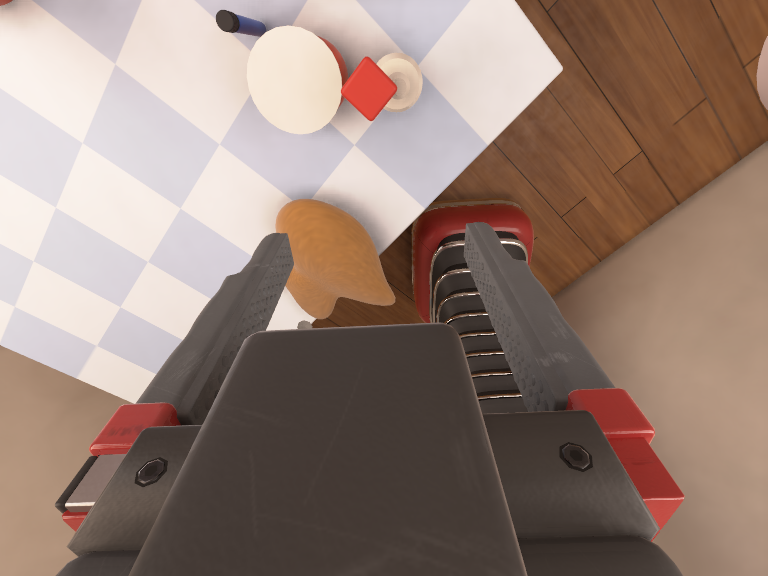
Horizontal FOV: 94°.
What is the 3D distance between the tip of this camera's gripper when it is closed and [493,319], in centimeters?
6.8

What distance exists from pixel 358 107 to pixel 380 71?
4.3 centimetres

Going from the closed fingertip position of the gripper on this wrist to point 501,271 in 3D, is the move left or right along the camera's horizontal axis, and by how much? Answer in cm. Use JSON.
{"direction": "right", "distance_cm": 4.4}

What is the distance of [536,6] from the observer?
1124mm

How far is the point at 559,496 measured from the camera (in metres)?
0.051

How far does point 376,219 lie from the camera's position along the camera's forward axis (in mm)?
732

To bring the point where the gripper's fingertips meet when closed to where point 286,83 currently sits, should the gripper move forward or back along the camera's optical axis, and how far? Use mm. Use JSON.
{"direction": "forward", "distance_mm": 304}

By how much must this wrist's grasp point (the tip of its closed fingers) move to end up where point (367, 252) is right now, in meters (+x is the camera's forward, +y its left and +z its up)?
(0.537, 0.029, 0.050)

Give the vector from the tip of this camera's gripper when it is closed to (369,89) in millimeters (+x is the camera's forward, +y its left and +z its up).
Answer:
(227, 13, 199)

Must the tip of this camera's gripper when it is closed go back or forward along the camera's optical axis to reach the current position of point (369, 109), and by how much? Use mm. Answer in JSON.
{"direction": "forward", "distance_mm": 238}

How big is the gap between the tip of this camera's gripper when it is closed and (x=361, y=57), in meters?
0.545

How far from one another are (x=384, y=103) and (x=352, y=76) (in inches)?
1.72

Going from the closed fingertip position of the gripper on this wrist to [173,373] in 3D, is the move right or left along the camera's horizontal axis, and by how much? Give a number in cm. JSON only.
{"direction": "left", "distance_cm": 5.0}

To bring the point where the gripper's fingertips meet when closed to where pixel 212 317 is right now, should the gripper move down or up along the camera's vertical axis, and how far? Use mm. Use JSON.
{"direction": "down", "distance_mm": 30}

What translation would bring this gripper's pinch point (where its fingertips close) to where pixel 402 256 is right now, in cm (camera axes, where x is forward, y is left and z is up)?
(143.4, -8.6, 12.1)

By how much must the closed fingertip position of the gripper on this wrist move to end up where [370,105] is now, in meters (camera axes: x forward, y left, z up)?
(0.235, 0.012, 0.185)

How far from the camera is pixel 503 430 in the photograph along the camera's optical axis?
2.37 inches

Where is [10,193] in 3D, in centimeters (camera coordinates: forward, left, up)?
(69.6, 72.9, 18.4)

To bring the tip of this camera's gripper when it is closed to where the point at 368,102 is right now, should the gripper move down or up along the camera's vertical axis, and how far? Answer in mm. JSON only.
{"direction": "up", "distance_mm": 188}
